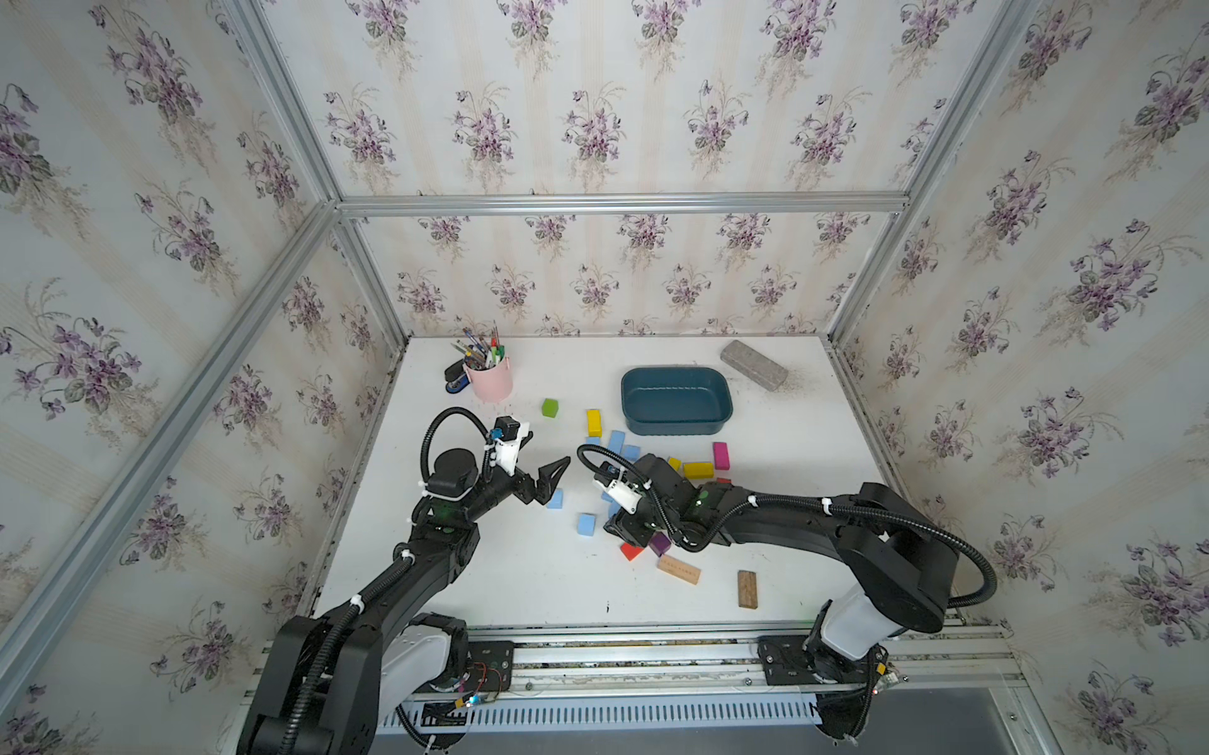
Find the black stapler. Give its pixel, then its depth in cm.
(457, 377), 109.1 cm
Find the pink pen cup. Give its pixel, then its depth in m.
(493, 384), 1.033 m
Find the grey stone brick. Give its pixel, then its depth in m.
(754, 363), 1.137 m
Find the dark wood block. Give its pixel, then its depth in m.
(746, 579), 0.826 m
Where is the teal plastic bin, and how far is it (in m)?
(657, 400), 1.100 m
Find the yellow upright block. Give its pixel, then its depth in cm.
(593, 418), 105.0 cm
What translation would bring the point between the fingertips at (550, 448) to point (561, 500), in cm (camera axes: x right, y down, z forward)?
1.0, 12.1, 10.6
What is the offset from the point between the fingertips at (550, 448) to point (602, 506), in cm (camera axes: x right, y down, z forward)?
9.1, 13.1, 10.4
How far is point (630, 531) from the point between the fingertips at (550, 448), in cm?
19.9
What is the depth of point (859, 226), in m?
1.037
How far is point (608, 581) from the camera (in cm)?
83.6
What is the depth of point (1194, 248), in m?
0.539
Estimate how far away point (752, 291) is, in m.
1.180
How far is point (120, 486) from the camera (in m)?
0.525
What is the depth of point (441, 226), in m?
1.020
